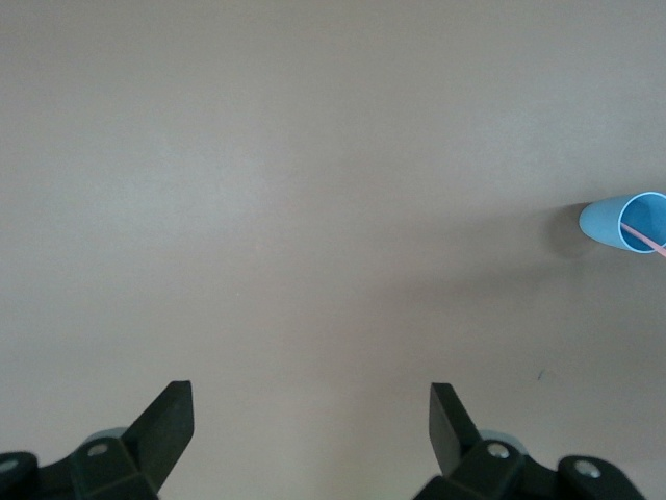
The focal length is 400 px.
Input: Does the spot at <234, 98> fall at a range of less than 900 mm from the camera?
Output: Yep
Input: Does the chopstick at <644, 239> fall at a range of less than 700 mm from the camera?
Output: Yep
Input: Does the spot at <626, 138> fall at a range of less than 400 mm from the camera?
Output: Nope
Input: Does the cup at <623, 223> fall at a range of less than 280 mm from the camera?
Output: Nope
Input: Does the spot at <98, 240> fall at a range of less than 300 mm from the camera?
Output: Nope
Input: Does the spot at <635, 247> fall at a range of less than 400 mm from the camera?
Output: Nope
